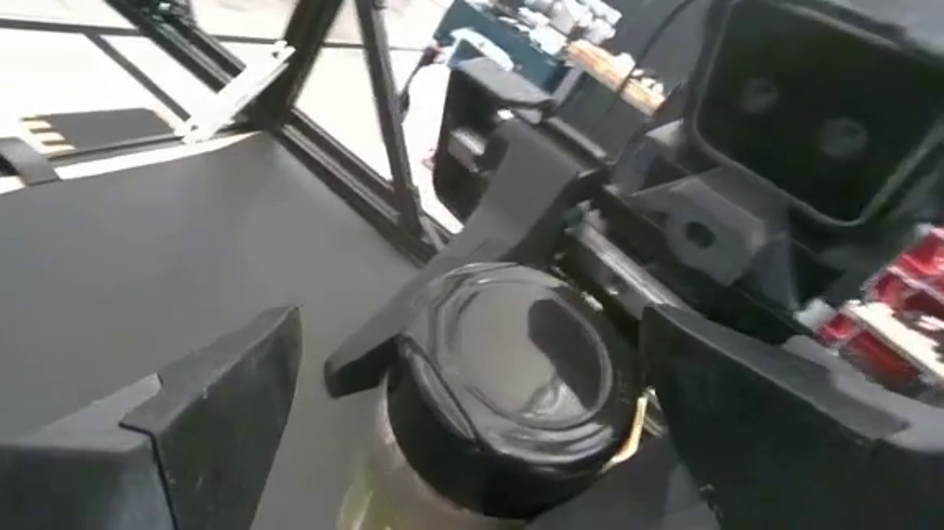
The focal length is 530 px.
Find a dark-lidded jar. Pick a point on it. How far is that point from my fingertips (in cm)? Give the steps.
Where the fingertips would meet: at (473, 326), depth: about 10.9 cm
Dark-lidded jar: at (511, 389), depth: about 9.0 cm
Forward = object depth - fingertip depth = 9.0 - 10.9 = -1.9 cm
Right of the fingertips: about 0.4 cm
Down from the fingertips: about 0.7 cm
Total distance = sqrt(forward^2 + right^2 + down^2) = sqrt((-1.9)^2 + 0.4^2 + 0.7^2) = 2.1 cm
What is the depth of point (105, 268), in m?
0.372
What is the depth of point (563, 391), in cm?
9.2
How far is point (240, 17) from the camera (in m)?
3.054
